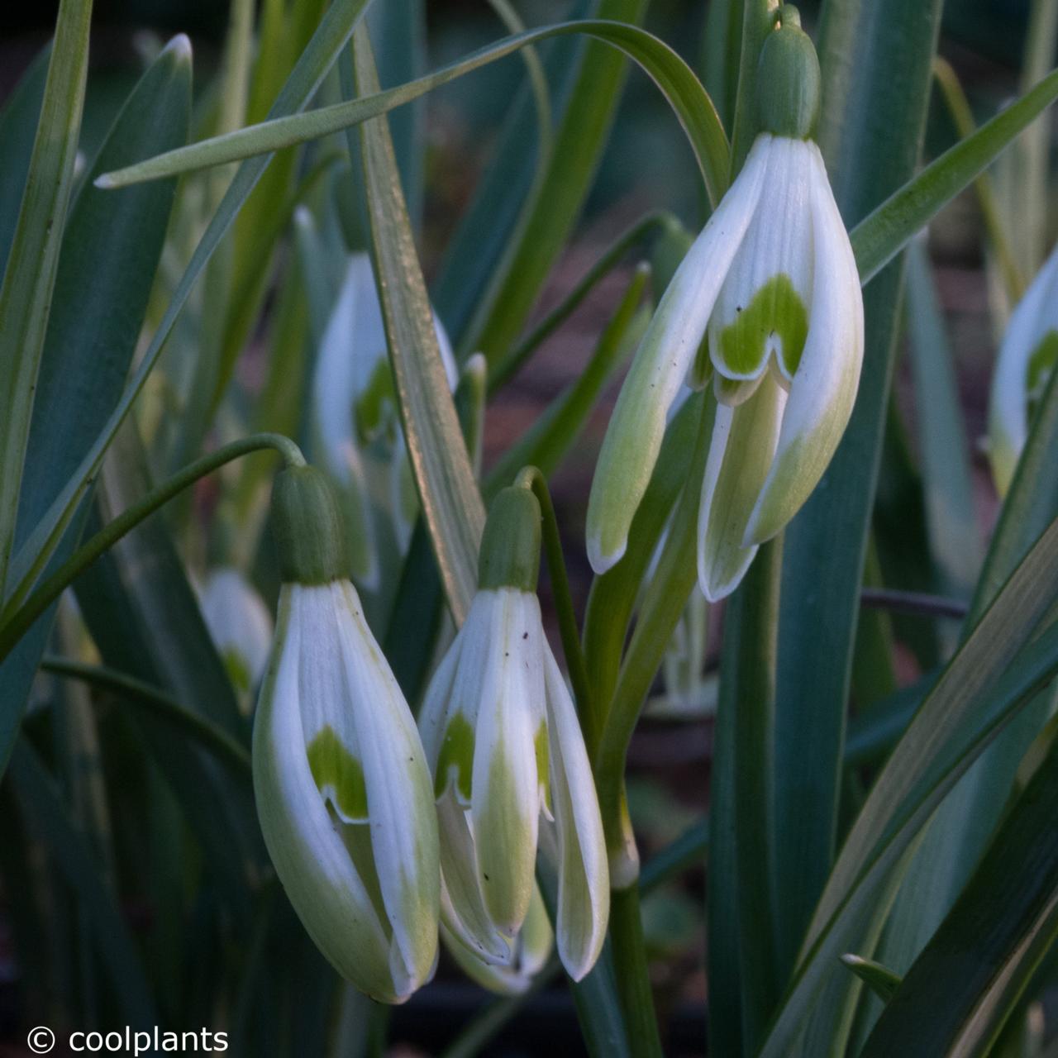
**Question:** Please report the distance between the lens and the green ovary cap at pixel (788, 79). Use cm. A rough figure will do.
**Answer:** 11 cm

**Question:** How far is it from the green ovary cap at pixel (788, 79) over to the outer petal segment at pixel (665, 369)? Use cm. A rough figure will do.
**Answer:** 2 cm

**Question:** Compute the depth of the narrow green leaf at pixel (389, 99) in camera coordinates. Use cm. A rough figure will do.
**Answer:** 12 cm

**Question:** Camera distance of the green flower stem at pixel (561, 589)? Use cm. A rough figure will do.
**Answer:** 13 cm

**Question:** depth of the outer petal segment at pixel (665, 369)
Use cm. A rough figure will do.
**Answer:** 11 cm

